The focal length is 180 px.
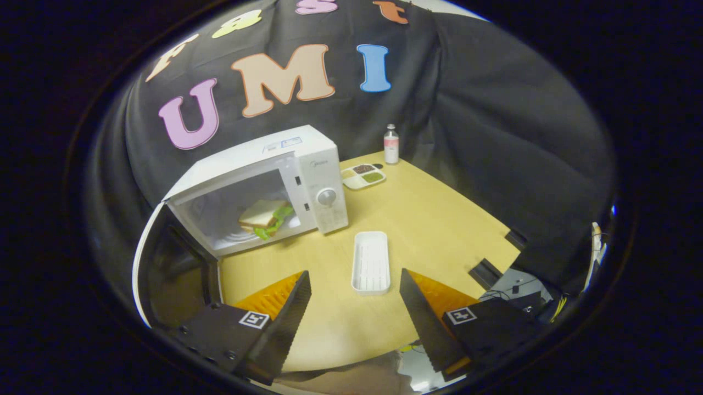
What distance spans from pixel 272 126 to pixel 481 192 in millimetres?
1099

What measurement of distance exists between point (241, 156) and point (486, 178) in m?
1.066

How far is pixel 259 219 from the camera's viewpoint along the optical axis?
1.287 ft

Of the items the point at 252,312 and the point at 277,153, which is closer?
the point at 252,312

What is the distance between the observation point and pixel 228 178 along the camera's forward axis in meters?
0.281

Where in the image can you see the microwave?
(258, 181)

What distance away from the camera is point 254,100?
0.456 meters

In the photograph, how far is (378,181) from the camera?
2.023 feet

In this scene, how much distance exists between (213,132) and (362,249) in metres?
0.693

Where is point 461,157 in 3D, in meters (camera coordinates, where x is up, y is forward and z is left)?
(0.291, 0.831, -0.620)

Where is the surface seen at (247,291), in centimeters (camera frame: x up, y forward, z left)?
(-24.5, 31.5, 25.1)

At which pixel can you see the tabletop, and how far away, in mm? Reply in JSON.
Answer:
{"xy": [439, 219], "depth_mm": 450}

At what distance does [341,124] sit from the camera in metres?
0.677

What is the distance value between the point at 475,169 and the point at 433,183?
17.81 inches

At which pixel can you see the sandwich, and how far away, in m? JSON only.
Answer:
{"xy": [263, 216], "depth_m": 0.399}

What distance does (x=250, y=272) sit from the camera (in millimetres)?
361

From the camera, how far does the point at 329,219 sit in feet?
1.385

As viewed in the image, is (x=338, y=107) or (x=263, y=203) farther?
(x=338, y=107)

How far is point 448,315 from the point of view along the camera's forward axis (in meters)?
0.063

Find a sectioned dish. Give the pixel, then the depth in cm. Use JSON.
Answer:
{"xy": [362, 175], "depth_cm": 65.6}

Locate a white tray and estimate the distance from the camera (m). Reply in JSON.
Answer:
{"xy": [371, 261], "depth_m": 0.365}

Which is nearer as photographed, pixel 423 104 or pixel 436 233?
pixel 436 233

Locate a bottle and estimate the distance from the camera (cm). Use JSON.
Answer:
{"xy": [391, 145], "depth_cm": 65.7}
